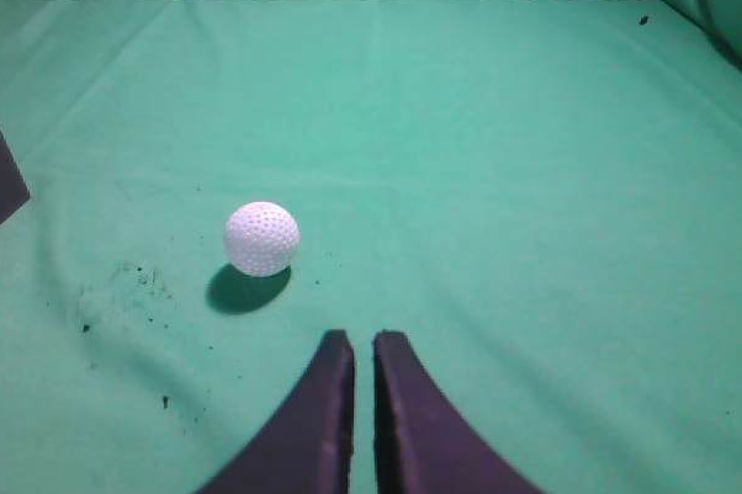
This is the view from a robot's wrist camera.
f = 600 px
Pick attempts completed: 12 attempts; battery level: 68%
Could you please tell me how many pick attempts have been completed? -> 12 pick attempts have been completed.
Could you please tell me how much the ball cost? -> I'm afraid I can't tell what the ball cost from a photo.
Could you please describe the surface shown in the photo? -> It is a green surface that looks like cloth, with soft creases and some dark specks on it.
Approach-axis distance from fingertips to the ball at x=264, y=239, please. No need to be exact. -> 170 mm.
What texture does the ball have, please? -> Small dimples all over
